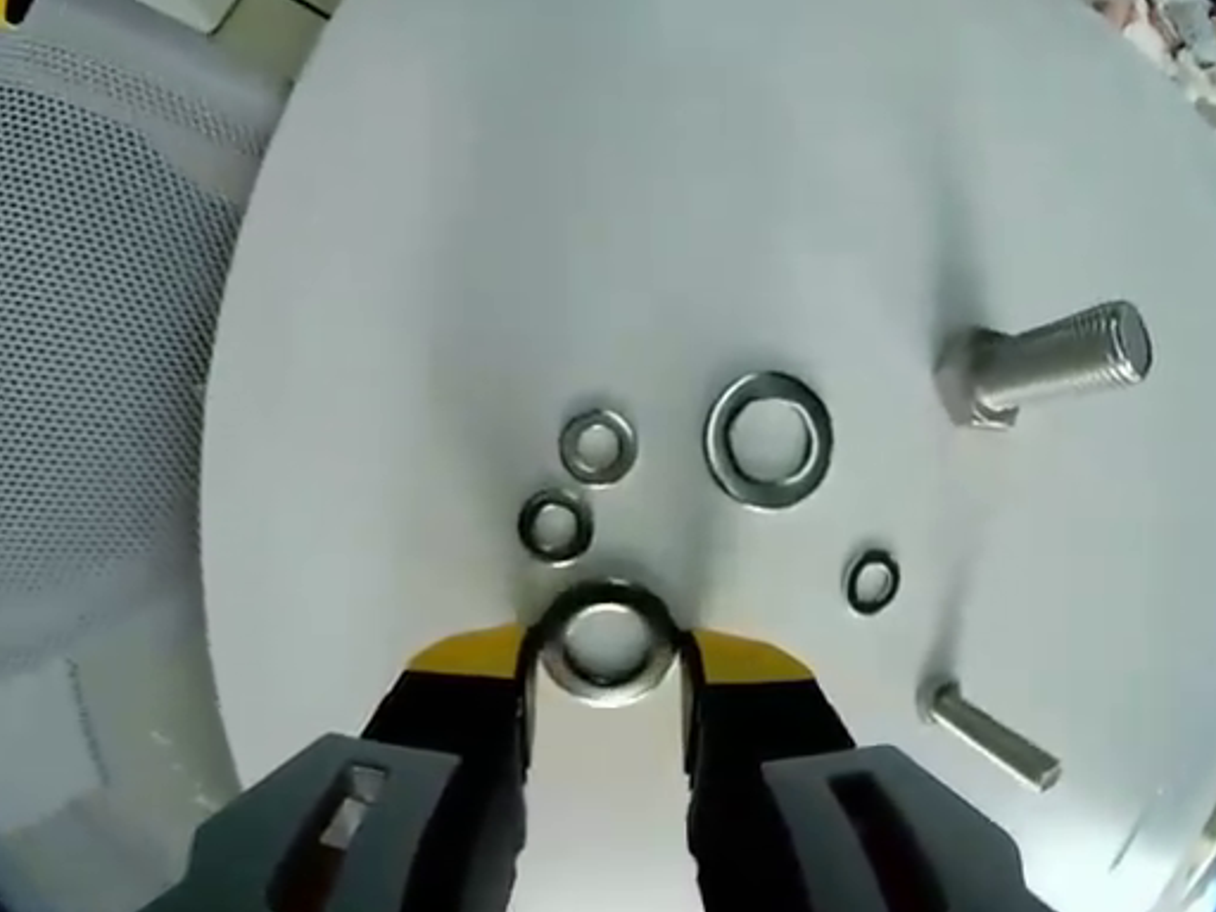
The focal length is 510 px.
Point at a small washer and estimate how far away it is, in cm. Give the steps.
Position in the image: (597, 421)
Edges: (559, 447), (635, 447)
Apparent span = 635 − 559 = 76 px
True span ≈ 2.0 cm
Depth = focal length × true span / apparent span = 510 × 2.0 / 76 = 13.4 cm
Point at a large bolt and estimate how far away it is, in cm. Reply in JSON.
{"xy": [991, 374], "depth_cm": 10.4}
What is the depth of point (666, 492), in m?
0.128
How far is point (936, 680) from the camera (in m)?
0.117
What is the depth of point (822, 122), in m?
0.136
